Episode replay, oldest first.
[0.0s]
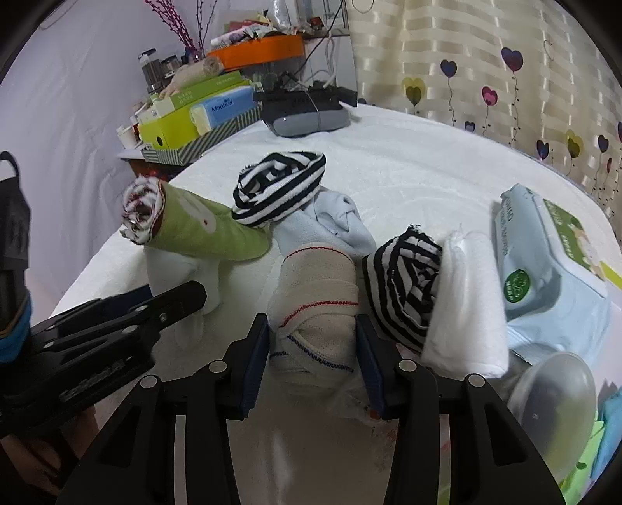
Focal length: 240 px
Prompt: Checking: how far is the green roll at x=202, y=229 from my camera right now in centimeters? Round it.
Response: 13 cm

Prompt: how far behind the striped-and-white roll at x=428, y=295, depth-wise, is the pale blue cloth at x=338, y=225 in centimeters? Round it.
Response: 3 cm

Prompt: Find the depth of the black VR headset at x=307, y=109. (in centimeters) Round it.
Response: 31 cm

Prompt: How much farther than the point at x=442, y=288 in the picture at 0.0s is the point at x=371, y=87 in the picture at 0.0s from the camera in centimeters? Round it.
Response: 31 cm

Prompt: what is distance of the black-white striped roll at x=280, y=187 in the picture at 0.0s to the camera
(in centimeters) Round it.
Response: 14 cm

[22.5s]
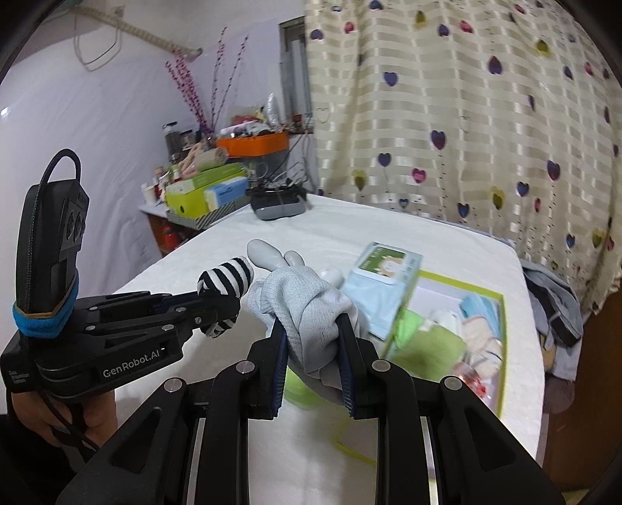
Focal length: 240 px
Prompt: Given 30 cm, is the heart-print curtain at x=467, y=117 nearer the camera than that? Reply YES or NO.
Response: NO

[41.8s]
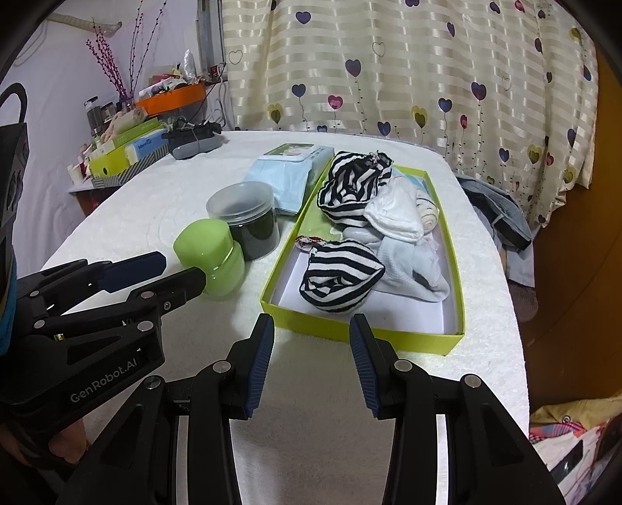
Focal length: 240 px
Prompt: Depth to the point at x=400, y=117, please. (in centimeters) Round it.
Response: 62 cm

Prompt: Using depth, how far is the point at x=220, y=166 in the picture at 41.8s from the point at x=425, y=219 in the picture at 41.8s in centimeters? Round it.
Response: 41 cm

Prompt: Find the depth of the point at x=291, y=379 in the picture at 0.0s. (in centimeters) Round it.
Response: 10 cm

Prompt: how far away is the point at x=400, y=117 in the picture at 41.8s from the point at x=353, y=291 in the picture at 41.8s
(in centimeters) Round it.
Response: 71 cm

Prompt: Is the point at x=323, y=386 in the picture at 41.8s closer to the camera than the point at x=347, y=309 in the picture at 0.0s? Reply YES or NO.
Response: NO

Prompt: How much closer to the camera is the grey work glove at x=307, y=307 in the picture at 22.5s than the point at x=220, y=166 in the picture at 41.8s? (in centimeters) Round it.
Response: 34 cm

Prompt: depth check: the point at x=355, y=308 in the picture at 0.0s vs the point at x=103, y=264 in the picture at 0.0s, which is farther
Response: The point at x=103, y=264 in the picture at 0.0s

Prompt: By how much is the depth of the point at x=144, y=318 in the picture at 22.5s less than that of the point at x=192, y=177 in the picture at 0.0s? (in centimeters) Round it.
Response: 20 cm

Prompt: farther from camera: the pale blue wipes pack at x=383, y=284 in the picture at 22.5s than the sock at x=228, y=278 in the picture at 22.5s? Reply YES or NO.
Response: YES

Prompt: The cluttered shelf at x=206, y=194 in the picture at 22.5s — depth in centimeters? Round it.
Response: 68 cm

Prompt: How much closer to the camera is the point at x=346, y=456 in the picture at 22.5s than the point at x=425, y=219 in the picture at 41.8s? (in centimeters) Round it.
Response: 6 cm

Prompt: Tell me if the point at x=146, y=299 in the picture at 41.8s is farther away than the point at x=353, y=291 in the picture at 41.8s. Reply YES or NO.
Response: NO

